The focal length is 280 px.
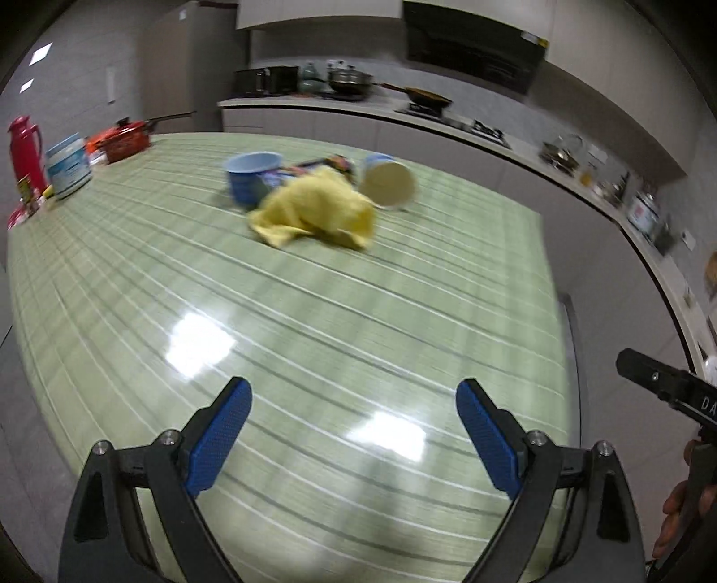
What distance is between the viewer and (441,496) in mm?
133

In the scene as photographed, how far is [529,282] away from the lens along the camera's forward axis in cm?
27.9

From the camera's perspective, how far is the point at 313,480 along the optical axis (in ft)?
0.445

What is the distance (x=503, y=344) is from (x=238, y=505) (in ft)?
0.786

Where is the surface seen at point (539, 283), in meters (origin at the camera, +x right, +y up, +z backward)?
(0.238, 0.028, -0.282)

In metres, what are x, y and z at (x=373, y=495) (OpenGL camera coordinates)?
(0.014, -0.112, -0.132)

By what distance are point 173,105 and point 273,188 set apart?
7.628ft

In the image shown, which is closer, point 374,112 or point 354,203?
point 354,203

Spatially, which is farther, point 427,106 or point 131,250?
point 427,106

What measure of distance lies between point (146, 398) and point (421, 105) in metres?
1.934

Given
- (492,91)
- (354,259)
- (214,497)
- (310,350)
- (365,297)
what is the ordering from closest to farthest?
(214,497) < (310,350) < (365,297) < (354,259) < (492,91)

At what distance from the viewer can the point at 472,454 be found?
0.152 metres

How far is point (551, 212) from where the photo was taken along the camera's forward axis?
49.30 inches

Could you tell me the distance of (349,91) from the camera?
1471 millimetres

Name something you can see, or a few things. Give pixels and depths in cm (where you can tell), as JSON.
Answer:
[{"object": "tipped-over paper cup", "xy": [389, 185], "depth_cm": 32.4}, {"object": "white tub", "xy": [67, 166]}, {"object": "green striped bench", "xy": [341, 341], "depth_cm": 20.4}, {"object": "upright blue cup", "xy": [251, 175], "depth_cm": 28.7}, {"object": "red flask", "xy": [25, 153]}, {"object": "red pot", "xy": [123, 144]}]

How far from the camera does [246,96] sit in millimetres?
1581

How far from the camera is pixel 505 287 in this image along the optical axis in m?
0.268

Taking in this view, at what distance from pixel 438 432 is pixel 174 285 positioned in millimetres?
257
